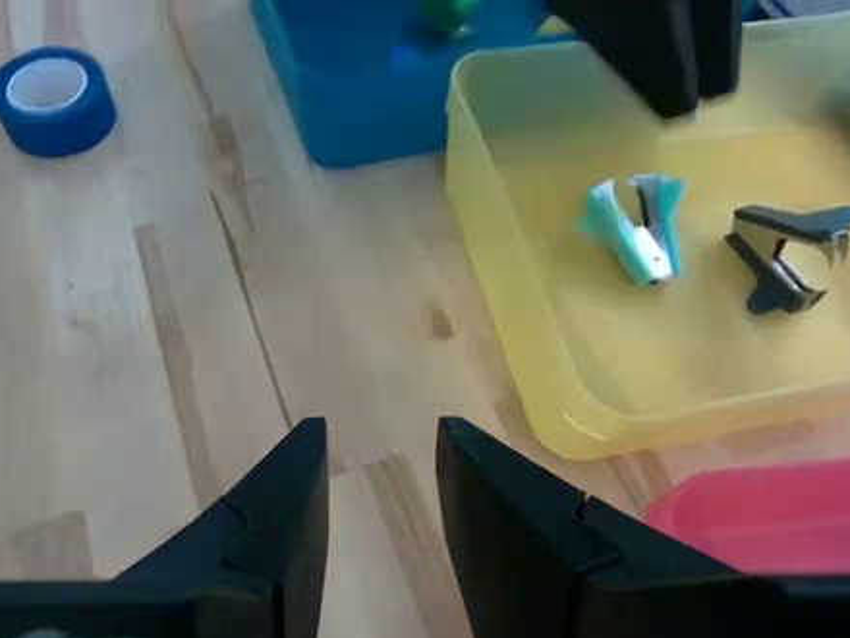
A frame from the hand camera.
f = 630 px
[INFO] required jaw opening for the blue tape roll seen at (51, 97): 0.06 metres
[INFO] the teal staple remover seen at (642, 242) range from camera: 0.30 metres
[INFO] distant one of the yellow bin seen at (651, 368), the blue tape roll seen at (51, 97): the blue tape roll
